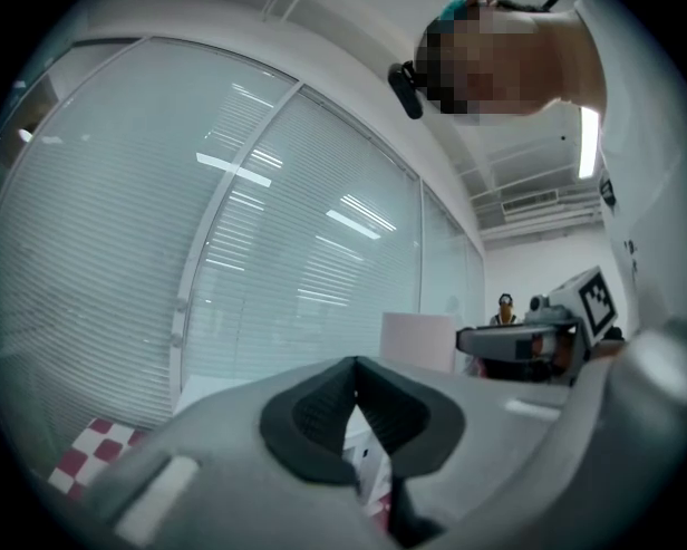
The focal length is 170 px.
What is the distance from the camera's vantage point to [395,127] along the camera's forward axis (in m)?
1.188

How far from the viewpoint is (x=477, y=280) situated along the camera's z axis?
7.036 feet

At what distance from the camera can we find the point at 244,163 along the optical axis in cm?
50.0

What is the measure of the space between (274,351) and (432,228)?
1.451 m

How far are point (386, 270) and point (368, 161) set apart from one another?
695 mm

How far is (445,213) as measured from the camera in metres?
1.584

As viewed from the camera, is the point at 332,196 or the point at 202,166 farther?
the point at 332,196

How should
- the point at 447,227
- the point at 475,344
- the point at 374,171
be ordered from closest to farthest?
the point at 475,344, the point at 374,171, the point at 447,227

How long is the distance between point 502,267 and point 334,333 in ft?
11.138

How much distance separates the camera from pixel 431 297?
1192mm

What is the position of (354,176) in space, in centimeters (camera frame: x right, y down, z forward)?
(5.7, -53.3, 83.6)

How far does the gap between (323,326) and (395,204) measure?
87.9 cm

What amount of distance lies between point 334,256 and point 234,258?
1.247ft

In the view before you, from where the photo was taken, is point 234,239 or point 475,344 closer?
point 475,344

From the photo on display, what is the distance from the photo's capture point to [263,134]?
545 millimetres

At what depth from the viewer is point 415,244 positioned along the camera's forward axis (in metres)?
1.125

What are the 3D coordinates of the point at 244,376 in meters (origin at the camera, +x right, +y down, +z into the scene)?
(-0.313, 0.321, 0.441)

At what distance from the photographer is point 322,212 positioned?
2.274 ft

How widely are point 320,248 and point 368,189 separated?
0.500 m

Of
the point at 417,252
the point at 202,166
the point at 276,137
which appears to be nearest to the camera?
the point at 202,166

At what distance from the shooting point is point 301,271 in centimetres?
60.8

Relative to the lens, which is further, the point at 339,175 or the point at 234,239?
the point at 339,175

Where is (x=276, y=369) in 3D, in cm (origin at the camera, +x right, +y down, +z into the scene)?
(-23.0, 32.3, 50.6)
